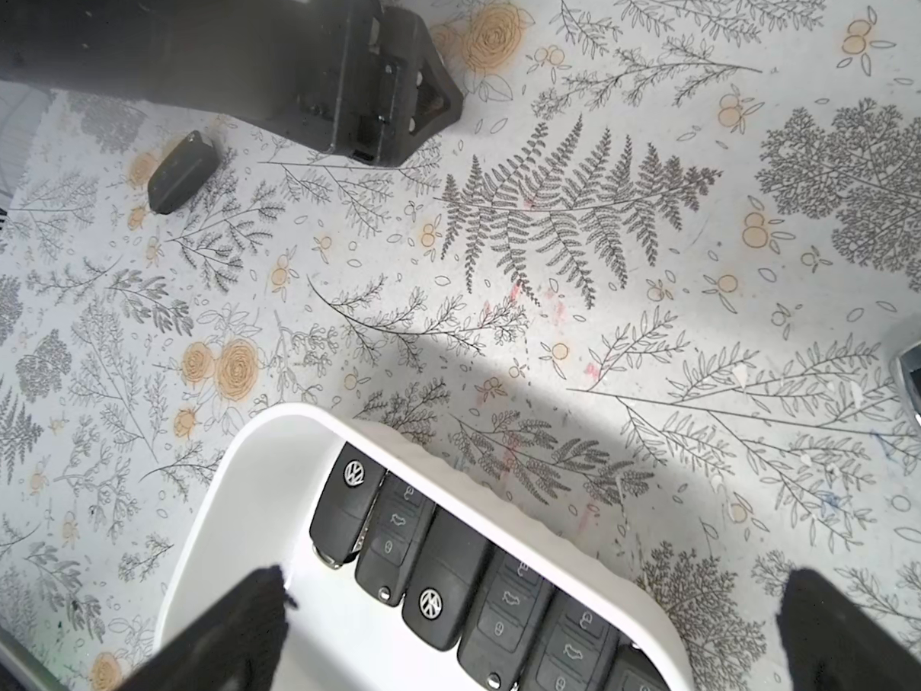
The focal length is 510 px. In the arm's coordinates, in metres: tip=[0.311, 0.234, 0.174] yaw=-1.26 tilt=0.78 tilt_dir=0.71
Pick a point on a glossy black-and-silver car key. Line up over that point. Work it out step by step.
Glossy black-and-silver car key: at (404, 510)
Where the gripper would land: (656, 505)
Gap right in the picture ≈ -0.125 m
Gap up in the picture ≈ -0.006 m
Picture right, in the arm's axes = (cos(yaw), sin(yaw)) = (cos(-1.26), sin(-1.26)) = (0.306, -0.952)
Picture up, in the arm's axes = (-sin(yaw), cos(yaw)) = (0.952, 0.306)
Move = gap right * picture right + gap up * picture up = -0.125 * (0.306, -0.952) + (-0.006) * (0.952, 0.306) = (-0.044, 0.117) m
Goal = tip + move = (0.311, 0.234) + (-0.044, 0.117) = (0.267, 0.351) m
Distance to move = sqrt((-0.044)^2 + 0.117^2) = 0.125 m
Lined up before moving (within 0.02 m)? 0.125 >= 0.02, so no
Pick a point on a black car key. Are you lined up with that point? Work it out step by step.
Black car key: at (455, 548)
Where the gripper would land: (656, 505)
Gap right in the picture ≈ -0.095 m
Gap up in the picture ≈ -0.022 m
Picture right, in the arm's axes = (cos(yaw), sin(yaw)) = (cos(-1.26), sin(-1.26)) = (0.306, -0.952)
Picture up, in the arm's axes = (-sin(yaw), cos(yaw)) = (0.952, 0.306)
Move = gap right * picture right + gap up * picture up = -0.095 * (0.306, -0.952) + (-0.022) * (0.952, 0.306) = (-0.050, 0.084) m
Goal = tip + move = (0.311, 0.234) + (-0.050, 0.084) = (0.261, 0.318) m
Distance to move = sqrt((-0.050)^2 + 0.084^2) = 0.098 m
Lined up (within 0.02 m)? 0.098 >= 0.02, so no
